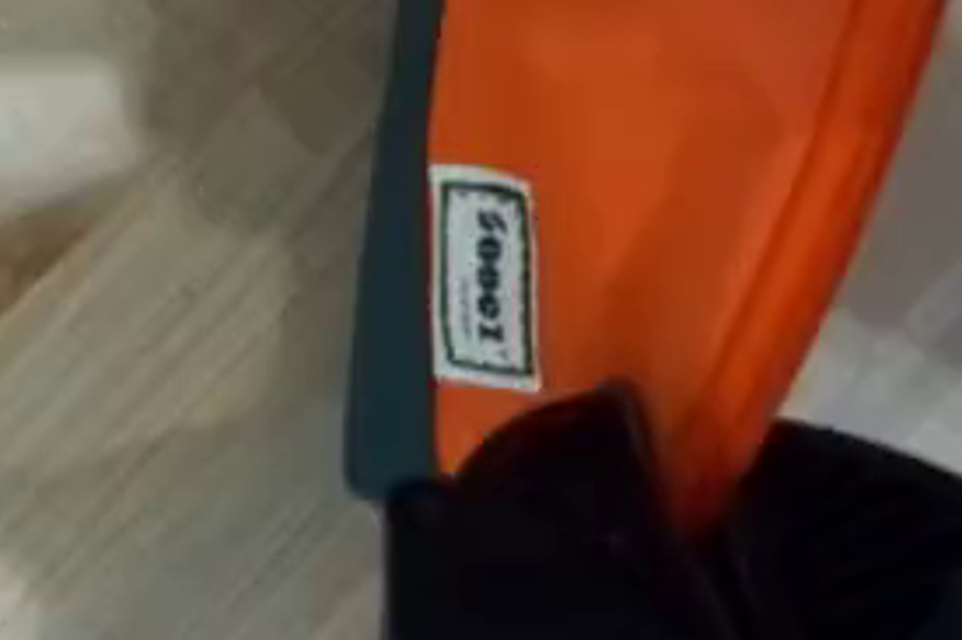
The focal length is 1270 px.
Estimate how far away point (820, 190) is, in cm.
18.0
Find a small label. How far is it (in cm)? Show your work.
Location: (484, 204)
Opposite edges: (484, 168), (488, 385)
Apparent size = sqrt((488 - 484)^2 + (385 - 168)^2) = 217 px
True size: about 3.4 cm
Depth = focal length * true size / apparent size = 1270 * 3.4 / 217 = 19.9 cm
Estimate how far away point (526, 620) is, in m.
0.14
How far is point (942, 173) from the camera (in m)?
0.28
